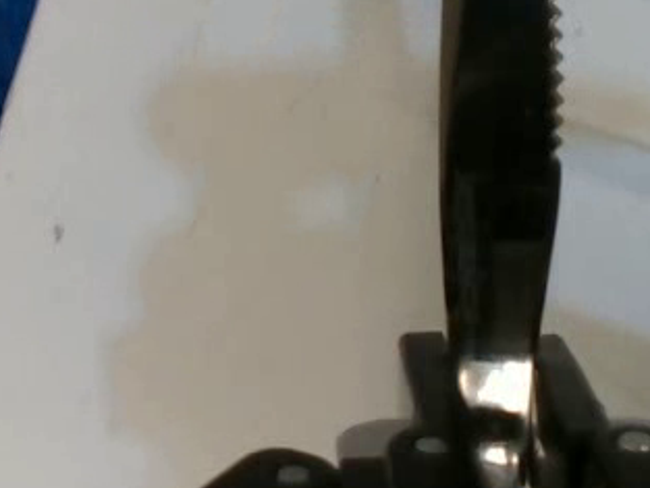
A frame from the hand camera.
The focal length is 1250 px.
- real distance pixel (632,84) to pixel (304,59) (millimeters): 81
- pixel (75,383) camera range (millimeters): 350
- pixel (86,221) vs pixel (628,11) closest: pixel (628,11)
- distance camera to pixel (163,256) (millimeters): 338
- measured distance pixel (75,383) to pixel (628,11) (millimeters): 177
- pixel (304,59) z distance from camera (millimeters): 322
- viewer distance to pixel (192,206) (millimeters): 335
